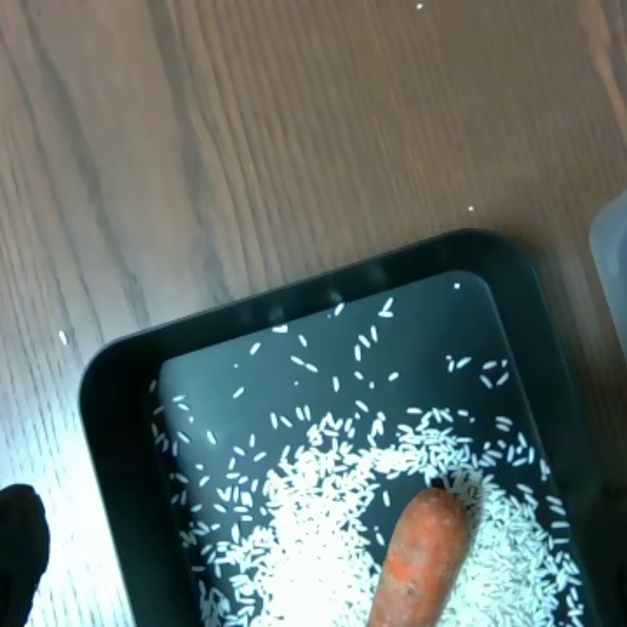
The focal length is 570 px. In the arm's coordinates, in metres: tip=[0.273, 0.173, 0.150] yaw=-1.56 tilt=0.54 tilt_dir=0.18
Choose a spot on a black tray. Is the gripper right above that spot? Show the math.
Black tray: pixel (122, 392)
Where the gripper would land: (339, 416)
Offset right in the picture ≈ -0.096 m
Offset up in the picture ≈ 0.010 m
Picture right, in the arm's axes = (cos(yaw), sin(yaw)) = (cos(-1.56), sin(-1.56)) = (0.011, -1.000)
Picture up, in the arm's axes = (-sin(yaw), cos(yaw)) = (1.000, 0.011)
Move = offset right × picture right + offset up × picture up = -0.096 × (0.011, -1.000) + 0.010 × (1.000, 0.011) = (0.009, 0.096) m
Goal = tip + move = (0.273, 0.173) + (0.009, 0.096) = (0.282, 0.269) m
Length of the move = √(0.009² + 0.096²) = 0.096 m
Lined up (within 0.02 m)? 0.096 ≥ 0.02, so no
